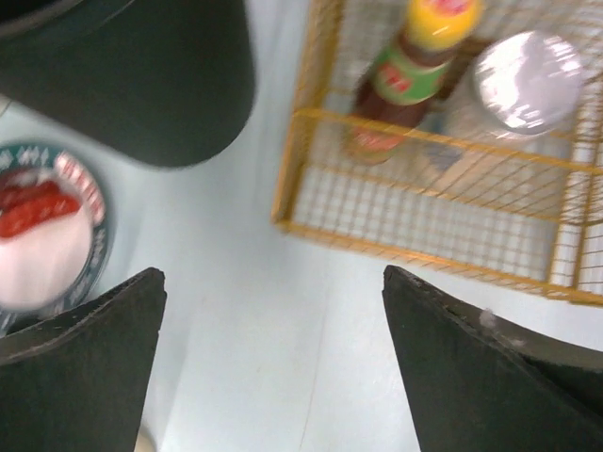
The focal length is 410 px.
Would a hand coming straight in from the left edge of the frame pass the silver-lidded jar's horizontal position before reaching the small bottle at (x=402, y=79)'s? No
Seen from the camera, does reaching the small bottle at (x=402, y=79) from its right put the hand between the silver-lidded jar and the small bottle at (x=402, y=79)? Yes
If the image were rotated a full 360 degrees, which side would the black round-bottomed container at (x=131, y=68) be on, right or left? Left
Panning which way, left or right, would carry the black round-bottomed container at (x=131, y=68) out of view before it ever reaches the centre? Right
